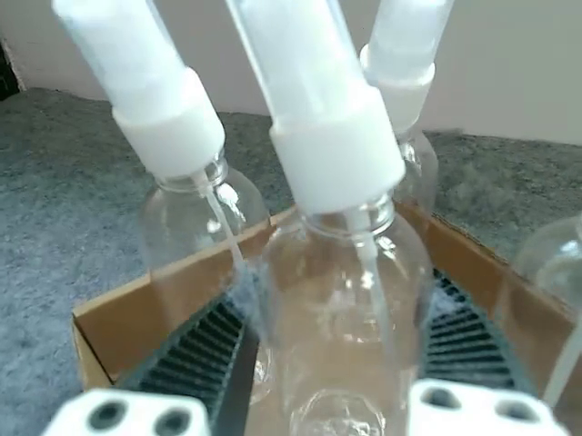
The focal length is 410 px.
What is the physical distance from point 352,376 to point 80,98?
0.426 m

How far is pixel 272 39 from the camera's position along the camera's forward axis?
0.081m

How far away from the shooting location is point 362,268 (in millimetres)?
97

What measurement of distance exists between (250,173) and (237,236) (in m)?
0.186

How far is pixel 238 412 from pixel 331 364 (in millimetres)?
27

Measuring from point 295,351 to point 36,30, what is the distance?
428 millimetres

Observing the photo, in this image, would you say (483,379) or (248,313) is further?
(248,313)

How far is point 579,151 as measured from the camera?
1.005 ft

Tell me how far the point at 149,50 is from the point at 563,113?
1.007 ft

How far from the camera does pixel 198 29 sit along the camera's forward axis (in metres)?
0.340

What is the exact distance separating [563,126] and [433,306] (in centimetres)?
27.1

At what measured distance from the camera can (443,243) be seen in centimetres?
18.9

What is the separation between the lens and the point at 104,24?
8.4cm

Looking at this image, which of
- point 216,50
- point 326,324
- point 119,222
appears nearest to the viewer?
point 326,324

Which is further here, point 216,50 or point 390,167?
point 216,50

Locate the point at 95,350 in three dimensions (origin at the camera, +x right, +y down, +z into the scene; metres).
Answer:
(-0.080, 0.055, 0.168)

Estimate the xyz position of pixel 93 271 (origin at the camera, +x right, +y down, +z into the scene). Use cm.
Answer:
(-11.2, 3.2, 23.5)

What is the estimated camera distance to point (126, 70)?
89mm

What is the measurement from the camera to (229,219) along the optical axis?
0.123m

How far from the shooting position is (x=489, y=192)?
277mm

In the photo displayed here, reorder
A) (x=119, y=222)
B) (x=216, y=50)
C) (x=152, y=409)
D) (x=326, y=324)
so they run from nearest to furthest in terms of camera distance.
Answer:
(x=152, y=409)
(x=326, y=324)
(x=119, y=222)
(x=216, y=50)

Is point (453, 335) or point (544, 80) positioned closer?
point (453, 335)

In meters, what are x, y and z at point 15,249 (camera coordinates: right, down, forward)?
(-0.168, 0.020, 0.252)
